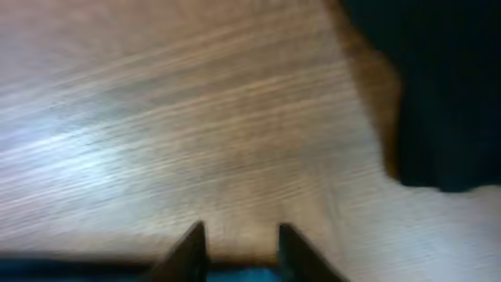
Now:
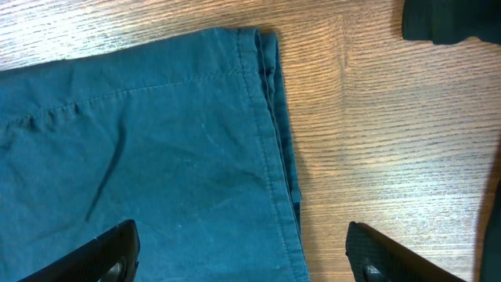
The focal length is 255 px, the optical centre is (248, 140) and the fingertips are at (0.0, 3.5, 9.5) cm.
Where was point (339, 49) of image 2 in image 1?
[326, 200]
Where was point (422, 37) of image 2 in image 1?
[423, 185]
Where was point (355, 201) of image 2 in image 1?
out of view
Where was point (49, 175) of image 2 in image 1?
out of view
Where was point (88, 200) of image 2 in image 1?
out of view
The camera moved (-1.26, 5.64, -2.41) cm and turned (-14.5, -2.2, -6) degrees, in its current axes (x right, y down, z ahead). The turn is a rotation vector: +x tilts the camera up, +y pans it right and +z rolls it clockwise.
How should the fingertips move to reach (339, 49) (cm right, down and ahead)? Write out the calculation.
In image 1: (326, 200)
Lens distortion: small
Without the rotation = (326, 200) rotated by (14.5, 2.2, 6) degrees = (331, 143)
Shift in y = 143 - 49 = 94 px
Pixels from centre = 143 - 140 = 3 px
Depth = (focal length * move down - pixels from centre * move ahead) / shift = (255 * 5.64 - 3 * (-2.41)) / 94 = (1438.2 - (-7.23)) / 94 = 1445.43 / 94 = 15.4 cm
Right of the camera = (x - centre x) * depth / focal length = (339 - 248) * 15.4 / 255 = 5.5 cm
Down from the camera = (y - centre y) * depth / focal length = (49 - 140) * 15.4 / 255 = -5.5 cm
Offset = (right, down, depth) - fingertips = (5.5, -5.5, 15.4) - (0.0, 3.5, 9.5) = (5.5, -9.0, 5.9) cm
Would closing now pinch that exact spot? no
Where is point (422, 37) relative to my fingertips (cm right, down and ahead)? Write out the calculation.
In image 1: (423, 185)
Lens distortion: small
Without the rotation = (423, 185) rotated by (14.5, 2.2, 6) degrees = (431, 139)
Shift in y = 139 - 37 = 102 px
Pixels from centre = 139 - 140 = -1 px
Depth = (focal length * move down - pixels from centre * move ahead) / shift = (255 * 5.64 - (-1) * (-2.41)) / 102 = (1438.2 - 2.41) / 102 = 1435.79 / 102 = 14.1 cm
Right of the camera: about 9.8 cm
Down from the camera: about -5.8 cm
Offset = (right, down, depth) - fingertips = (9.8, -5.8, 14.1) - (0.0, 3.5, 9.5) = (9.8, -9.3, 4.6) cm
Would closing now pinch that exact spot? no
